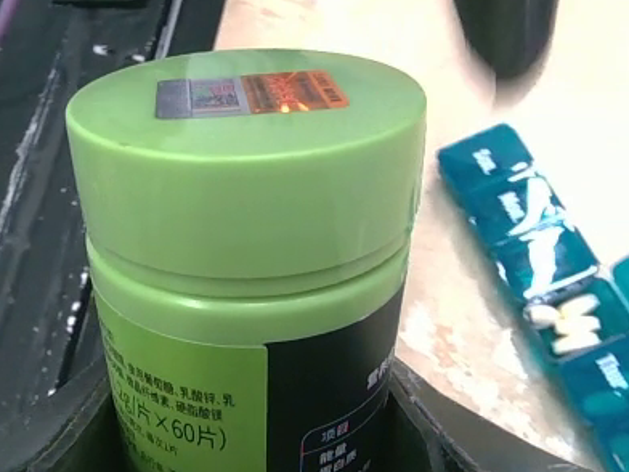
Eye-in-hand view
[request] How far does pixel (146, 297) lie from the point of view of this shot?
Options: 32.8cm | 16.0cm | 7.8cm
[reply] 7.8cm
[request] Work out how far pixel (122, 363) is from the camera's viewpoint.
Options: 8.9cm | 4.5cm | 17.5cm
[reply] 8.9cm
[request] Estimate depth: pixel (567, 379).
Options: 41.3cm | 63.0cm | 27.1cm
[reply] 27.1cm
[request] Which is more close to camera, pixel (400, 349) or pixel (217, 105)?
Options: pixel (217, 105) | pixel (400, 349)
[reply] pixel (217, 105)
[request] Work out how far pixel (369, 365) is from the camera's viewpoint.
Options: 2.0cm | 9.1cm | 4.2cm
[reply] 9.1cm
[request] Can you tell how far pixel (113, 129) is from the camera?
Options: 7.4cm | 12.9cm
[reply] 7.4cm
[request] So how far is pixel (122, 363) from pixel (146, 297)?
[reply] 1.7cm
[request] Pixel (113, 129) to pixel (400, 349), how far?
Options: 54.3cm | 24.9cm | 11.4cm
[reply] 24.9cm
